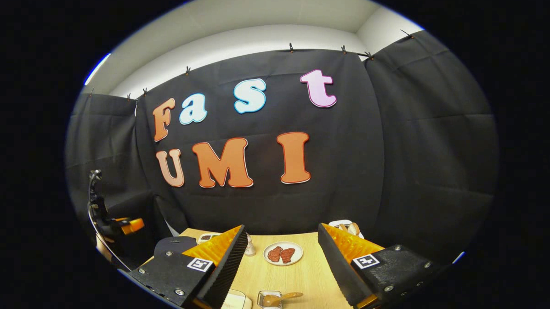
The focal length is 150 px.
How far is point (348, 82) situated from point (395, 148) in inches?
20.03

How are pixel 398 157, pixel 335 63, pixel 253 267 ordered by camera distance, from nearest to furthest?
pixel 253 267 < pixel 398 157 < pixel 335 63

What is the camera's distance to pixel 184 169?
83.6cm

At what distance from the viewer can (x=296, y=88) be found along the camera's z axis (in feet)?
2.40

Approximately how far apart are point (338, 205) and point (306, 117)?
0.60 meters

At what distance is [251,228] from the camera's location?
2.717ft

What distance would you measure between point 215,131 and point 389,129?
101.1 cm

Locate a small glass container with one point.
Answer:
[269,300]

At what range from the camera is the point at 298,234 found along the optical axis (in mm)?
752

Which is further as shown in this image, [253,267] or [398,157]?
[398,157]

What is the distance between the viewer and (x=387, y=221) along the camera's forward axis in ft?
1.96

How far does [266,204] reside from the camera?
0.80 metres

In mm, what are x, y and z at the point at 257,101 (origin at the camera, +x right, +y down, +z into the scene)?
(-95, -330, 757)

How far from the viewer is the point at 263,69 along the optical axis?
0.74 metres

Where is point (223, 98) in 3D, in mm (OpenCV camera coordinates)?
(-302, -377, 774)

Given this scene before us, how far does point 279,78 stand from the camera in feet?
2.42

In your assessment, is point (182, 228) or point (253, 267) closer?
point (253, 267)

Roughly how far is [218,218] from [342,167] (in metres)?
0.86
